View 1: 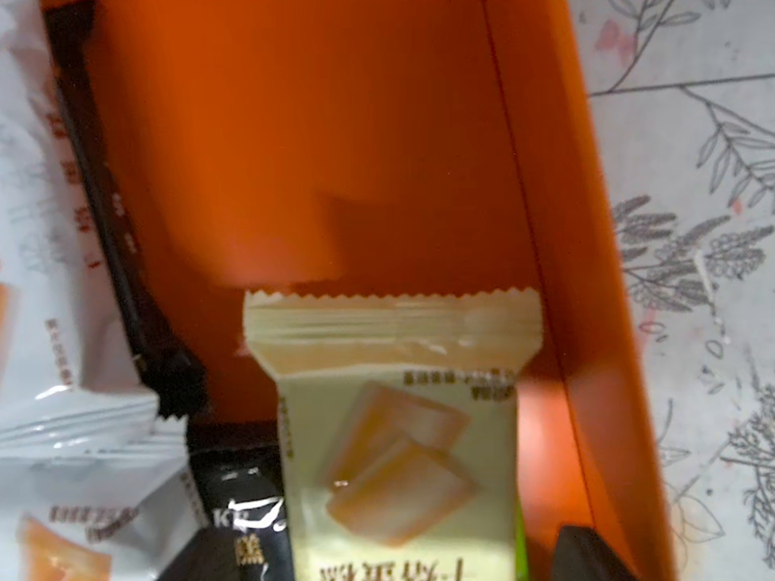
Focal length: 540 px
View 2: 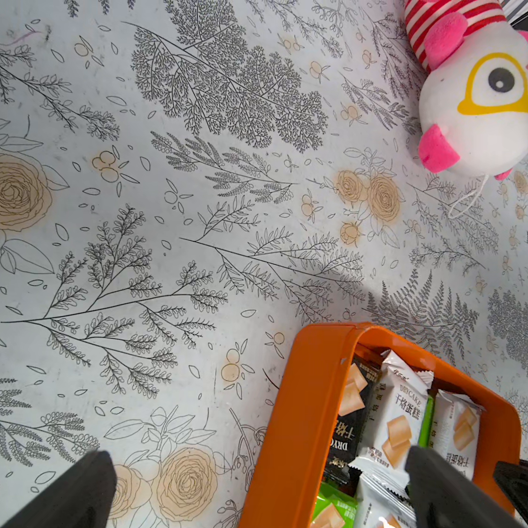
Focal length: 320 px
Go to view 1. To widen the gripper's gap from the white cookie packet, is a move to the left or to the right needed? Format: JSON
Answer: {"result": "right"}
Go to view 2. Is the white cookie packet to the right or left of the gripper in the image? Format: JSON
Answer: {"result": "right"}
